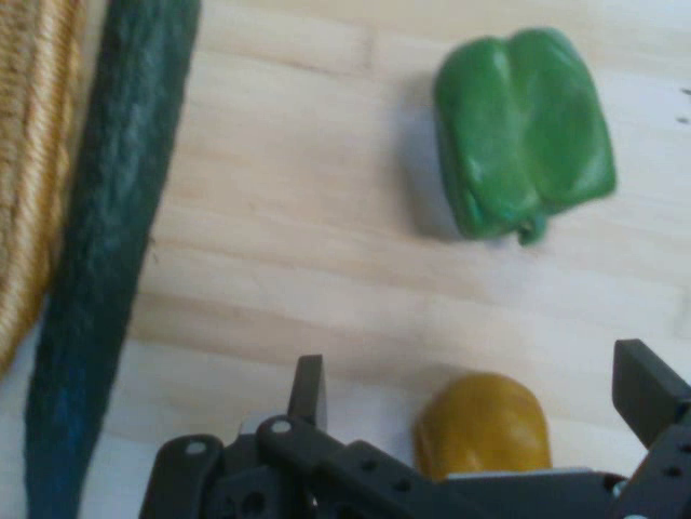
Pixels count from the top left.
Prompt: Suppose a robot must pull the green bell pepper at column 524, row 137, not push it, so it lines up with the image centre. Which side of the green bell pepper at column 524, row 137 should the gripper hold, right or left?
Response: Left

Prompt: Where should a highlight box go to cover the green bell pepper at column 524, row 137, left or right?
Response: Right

